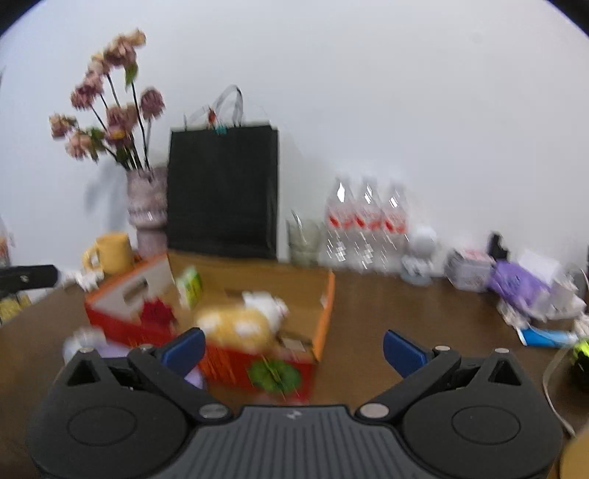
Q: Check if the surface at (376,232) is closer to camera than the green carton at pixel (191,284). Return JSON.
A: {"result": false}
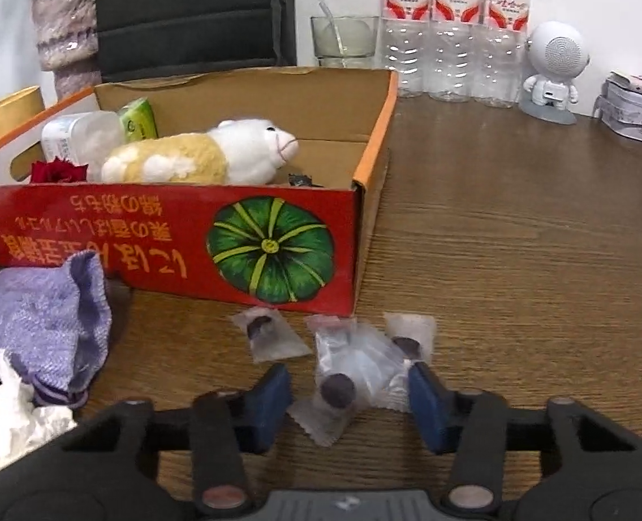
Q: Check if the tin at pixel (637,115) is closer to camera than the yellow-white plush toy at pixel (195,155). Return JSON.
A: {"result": false}
